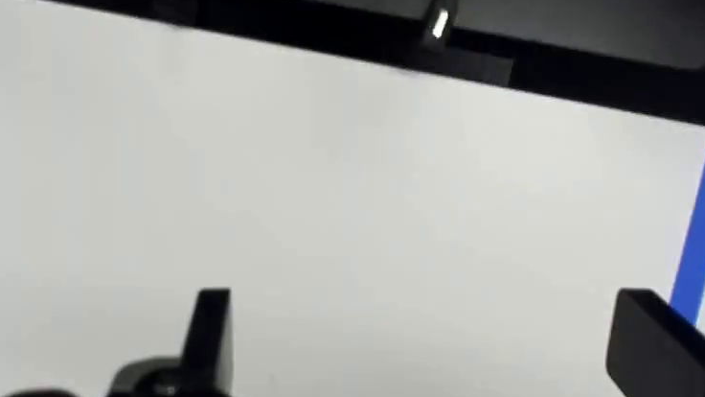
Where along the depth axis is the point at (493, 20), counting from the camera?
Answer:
Roughly 512 millimeters from the viewpoint.
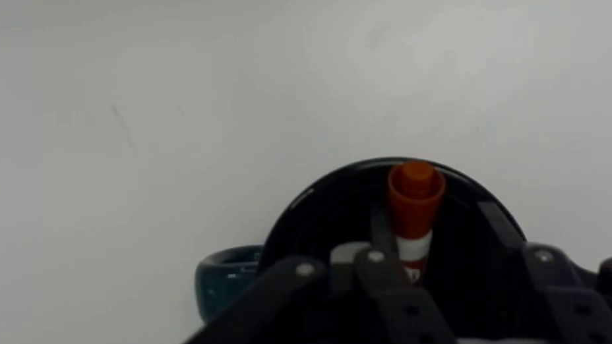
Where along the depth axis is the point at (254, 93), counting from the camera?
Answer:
Roughly 274 millimeters from the viewpoint.
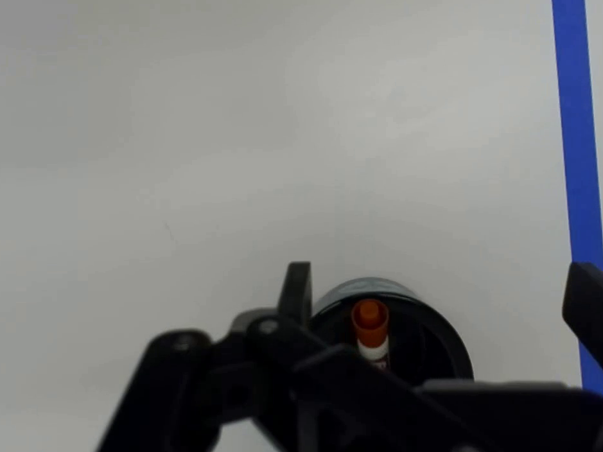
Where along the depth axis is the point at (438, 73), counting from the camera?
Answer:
Roughly 332 millimeters from the viewpoint.
